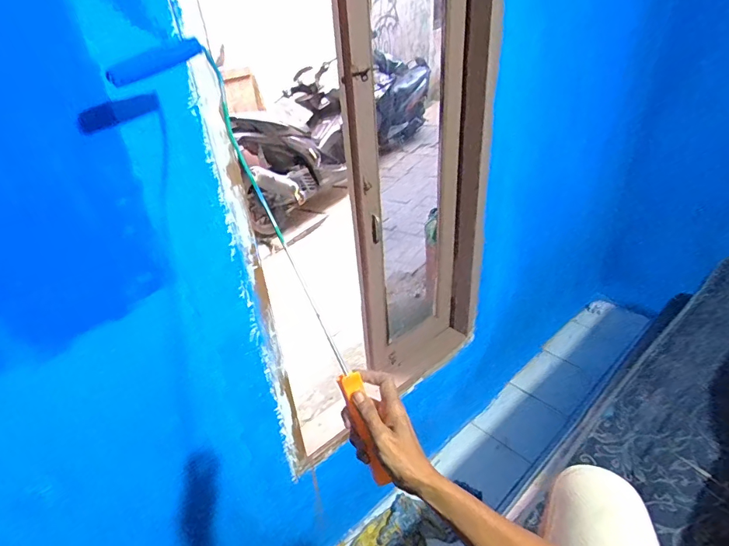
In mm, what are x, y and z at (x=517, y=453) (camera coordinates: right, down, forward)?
(499, 596, 1397)

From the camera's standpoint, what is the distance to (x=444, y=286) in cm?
142.2

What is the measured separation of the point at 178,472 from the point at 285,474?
1.016 feet

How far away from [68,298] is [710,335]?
1.33 m

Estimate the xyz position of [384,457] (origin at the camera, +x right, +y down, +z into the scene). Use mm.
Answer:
(21, 201, 459)

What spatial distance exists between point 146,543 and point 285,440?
33.8 cm

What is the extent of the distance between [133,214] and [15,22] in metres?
0.24

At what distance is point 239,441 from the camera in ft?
2.94

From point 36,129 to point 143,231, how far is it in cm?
16.9

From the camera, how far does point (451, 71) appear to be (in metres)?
1.08

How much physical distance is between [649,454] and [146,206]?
1.08 metres

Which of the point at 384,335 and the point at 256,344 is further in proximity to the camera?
the point at 384,335

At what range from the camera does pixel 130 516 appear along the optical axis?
77.6cm

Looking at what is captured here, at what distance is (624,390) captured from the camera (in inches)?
41.03

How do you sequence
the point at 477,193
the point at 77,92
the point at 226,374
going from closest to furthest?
the point at 77,92 → the point at 226,374 → the point at 477,193

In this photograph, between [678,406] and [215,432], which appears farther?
[678,406]

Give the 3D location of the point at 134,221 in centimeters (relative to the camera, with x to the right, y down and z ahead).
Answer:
(-32.8, -7.2, 61.6)

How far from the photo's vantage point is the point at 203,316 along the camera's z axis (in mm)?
734

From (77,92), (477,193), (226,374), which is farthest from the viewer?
(477,193)

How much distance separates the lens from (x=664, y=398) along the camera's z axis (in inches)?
41.55

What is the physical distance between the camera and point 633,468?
0.90 metres

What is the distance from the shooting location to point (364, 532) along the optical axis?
1.37 metres

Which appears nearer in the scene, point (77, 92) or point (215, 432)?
point (77, 92)
